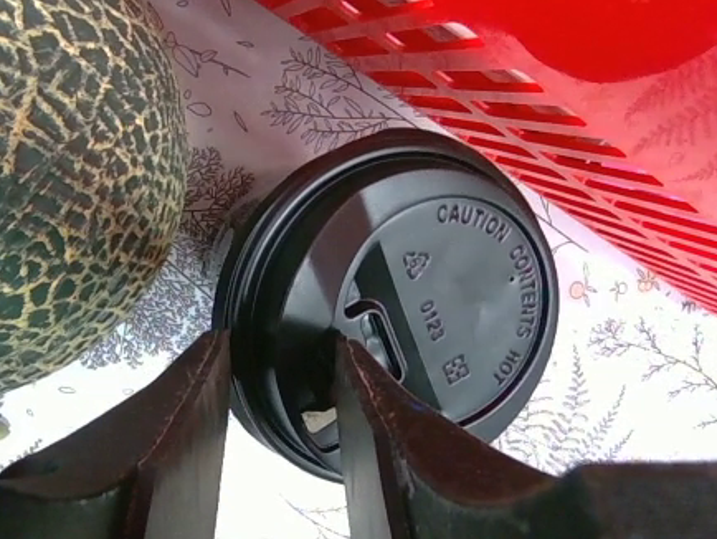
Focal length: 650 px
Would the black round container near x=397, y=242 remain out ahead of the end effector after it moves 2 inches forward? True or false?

False

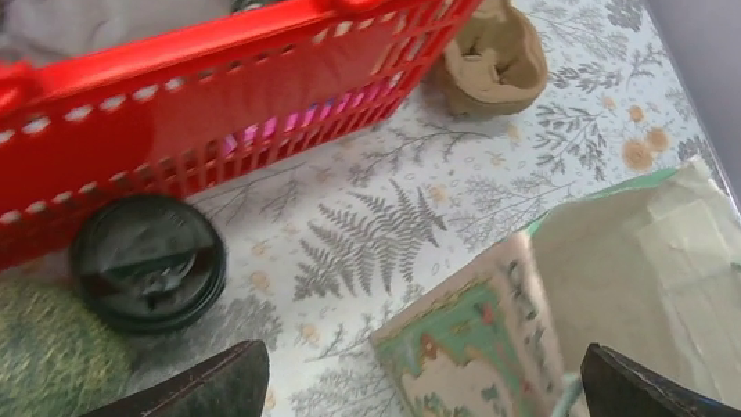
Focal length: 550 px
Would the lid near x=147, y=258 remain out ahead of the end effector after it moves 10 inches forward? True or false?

False

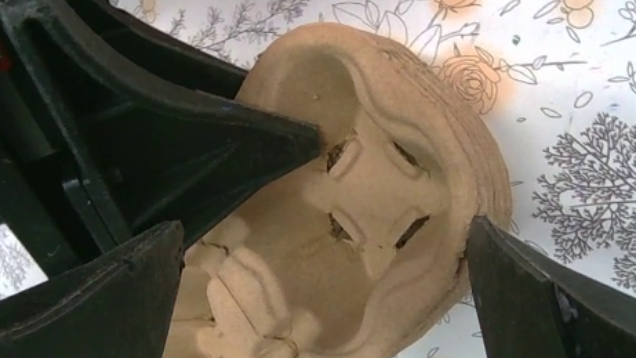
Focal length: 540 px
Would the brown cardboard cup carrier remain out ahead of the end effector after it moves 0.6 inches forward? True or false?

True

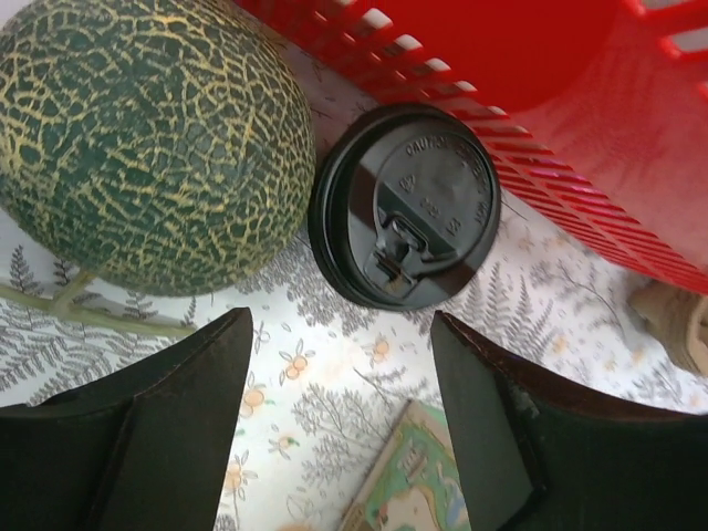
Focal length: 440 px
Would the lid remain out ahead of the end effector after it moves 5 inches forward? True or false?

False

